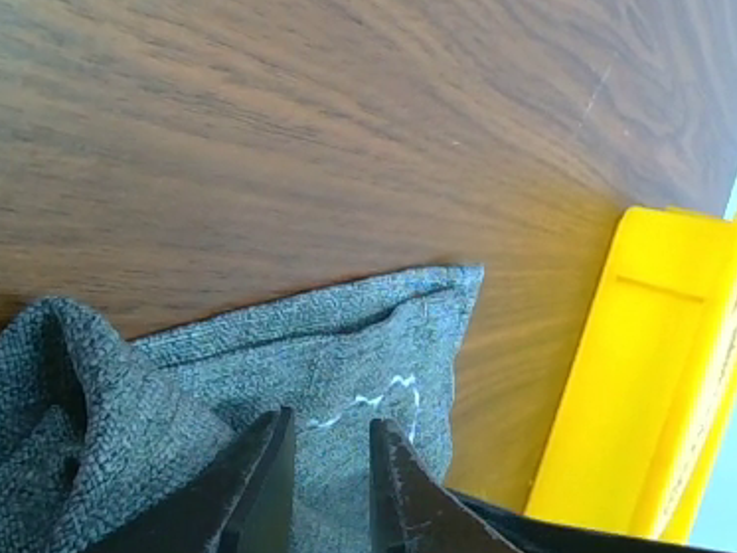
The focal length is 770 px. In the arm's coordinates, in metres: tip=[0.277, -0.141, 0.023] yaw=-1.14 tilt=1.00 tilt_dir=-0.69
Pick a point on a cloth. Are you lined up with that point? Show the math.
Cloth: pixel (74, 425)
Where the gripper would land, going straight down: (251, 398)
Gap right in the image ≈ -0.044 m
Gap up in the image ≈ 0.020 m (measured parallel to the ground, though from here the point appears below the landing spot)
Image right, in the arm's axes = (cos(yaw), sin(yaw)) = (cos(-1.14), sin(-1.14)) = (0.418, -0.909)
Image up, in the arm's axes = (-sin(yaw), cos(yaw)) = (0.909, 0.418)
Move = gap right * image right + gap up * image up = -0.044 * (0.418, -0.909) + 0.020 * (0.909, 0.418) = (0.000, 0.048) m
Target = tip + move = (0.277, -0.141) + (0.000, 0.048) = (0.277, -0.093) m
Distance to move = sqrt(0.000^2 + 0.048^2) = 0.048 m
Lined up (within 0.02 m)? 0.048 >= 0.02, so no
